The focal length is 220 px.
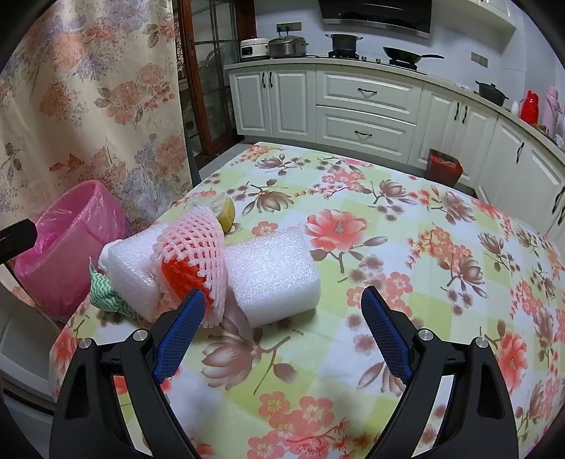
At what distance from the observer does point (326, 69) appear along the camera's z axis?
115.5 centimetres

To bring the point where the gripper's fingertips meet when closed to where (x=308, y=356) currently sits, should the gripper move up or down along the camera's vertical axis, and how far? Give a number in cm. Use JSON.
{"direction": "down", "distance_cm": 6.7}

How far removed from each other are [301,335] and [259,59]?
1959mm

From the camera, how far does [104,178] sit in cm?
34.9

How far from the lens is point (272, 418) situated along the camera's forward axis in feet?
0.409

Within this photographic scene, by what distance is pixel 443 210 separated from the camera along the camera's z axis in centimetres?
27.7

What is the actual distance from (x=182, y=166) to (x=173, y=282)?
55.9 centimetres

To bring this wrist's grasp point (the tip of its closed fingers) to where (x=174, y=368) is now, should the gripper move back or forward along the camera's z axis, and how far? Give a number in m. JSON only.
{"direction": "back", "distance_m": 0.061}

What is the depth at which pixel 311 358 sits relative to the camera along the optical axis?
160mm

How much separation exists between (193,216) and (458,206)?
0.394 metres

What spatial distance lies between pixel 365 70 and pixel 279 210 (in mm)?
1386

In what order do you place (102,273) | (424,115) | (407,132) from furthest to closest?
(407,132)
(424,115)
(102,273)

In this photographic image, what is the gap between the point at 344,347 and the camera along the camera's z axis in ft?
0.535

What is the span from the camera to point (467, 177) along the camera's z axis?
1133 mm

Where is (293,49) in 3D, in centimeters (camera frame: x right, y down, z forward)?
(7.3, -142.9, 124.0)

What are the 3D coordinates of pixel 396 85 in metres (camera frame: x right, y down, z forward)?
(0.724, -0.954, 1.022)

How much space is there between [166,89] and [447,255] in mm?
710

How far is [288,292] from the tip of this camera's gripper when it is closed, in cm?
2.7

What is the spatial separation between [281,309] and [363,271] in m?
0.104

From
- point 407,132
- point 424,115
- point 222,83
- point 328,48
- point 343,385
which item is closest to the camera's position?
point 343,385

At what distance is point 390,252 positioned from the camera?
0.756ft

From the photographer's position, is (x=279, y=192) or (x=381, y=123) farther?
(x=381, y=123)

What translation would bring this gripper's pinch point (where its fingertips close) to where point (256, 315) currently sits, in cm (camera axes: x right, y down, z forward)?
(-2.2, 2.6, 2.9)

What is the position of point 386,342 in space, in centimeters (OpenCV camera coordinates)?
(4.4, 4.6, 7.7)

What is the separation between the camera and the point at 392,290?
19.7 cm

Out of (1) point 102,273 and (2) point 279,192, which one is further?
(2) point 279,192

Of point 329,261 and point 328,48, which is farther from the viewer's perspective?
point 328,48
